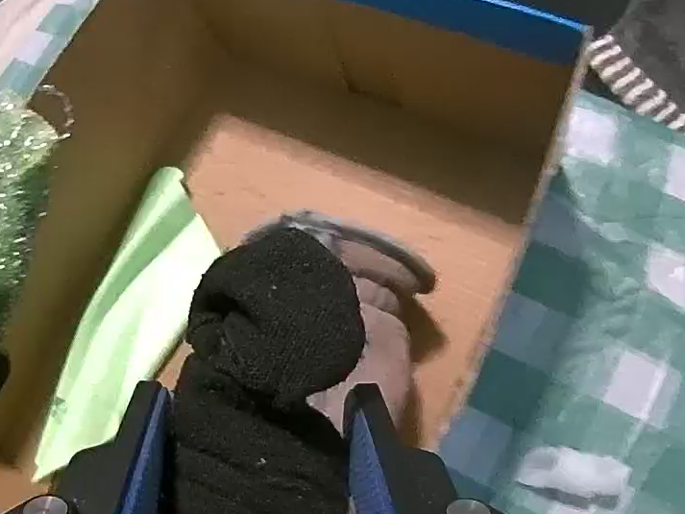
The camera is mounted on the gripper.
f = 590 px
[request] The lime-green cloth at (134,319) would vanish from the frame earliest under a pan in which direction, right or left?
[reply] Right.
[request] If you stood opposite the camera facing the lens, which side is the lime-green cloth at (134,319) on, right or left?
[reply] Right.
